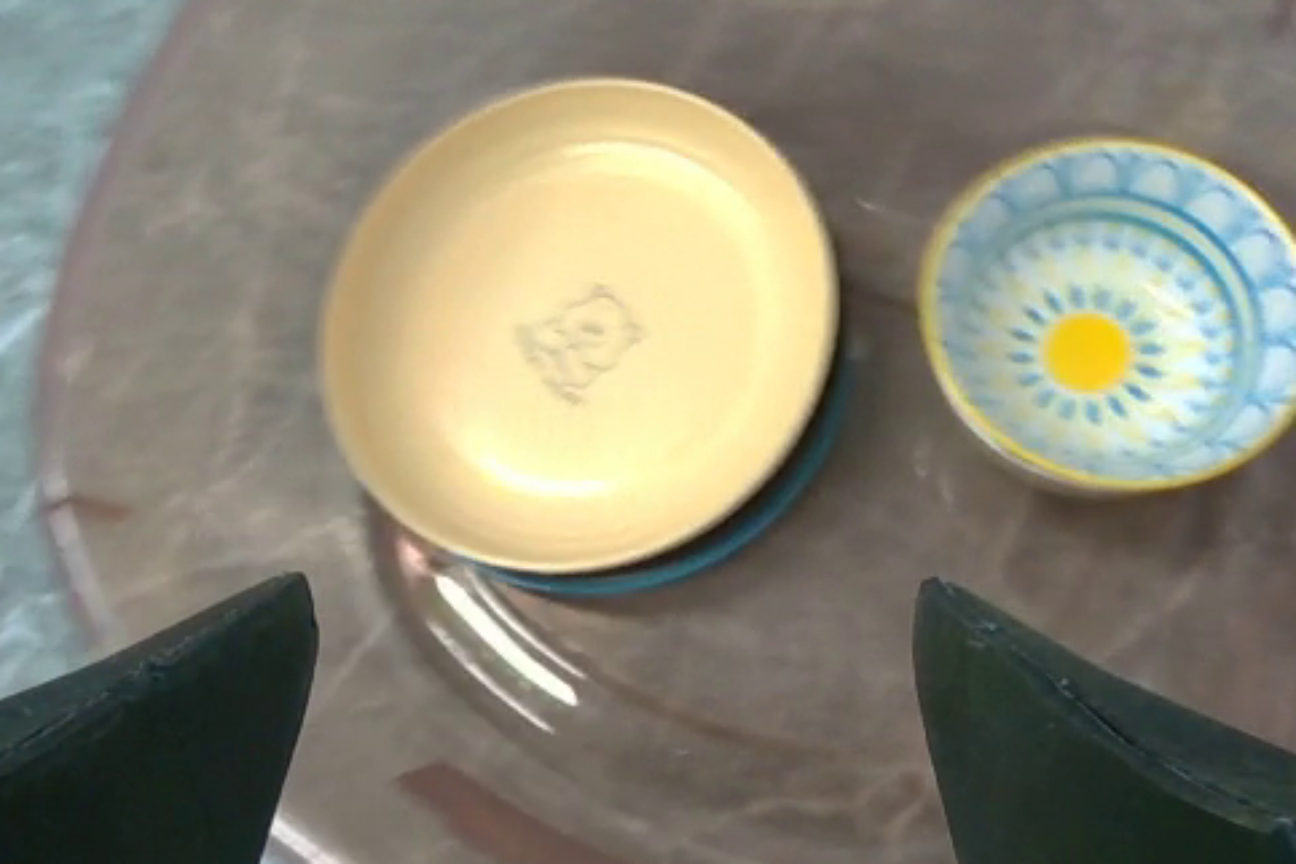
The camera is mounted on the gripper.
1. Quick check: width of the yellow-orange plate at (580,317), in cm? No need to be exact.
~20 centimeters.
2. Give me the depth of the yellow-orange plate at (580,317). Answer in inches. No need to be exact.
~17 inches.
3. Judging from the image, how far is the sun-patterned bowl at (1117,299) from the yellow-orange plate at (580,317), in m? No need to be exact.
~0.20 meters.
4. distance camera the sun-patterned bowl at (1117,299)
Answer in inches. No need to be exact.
~15 inches.
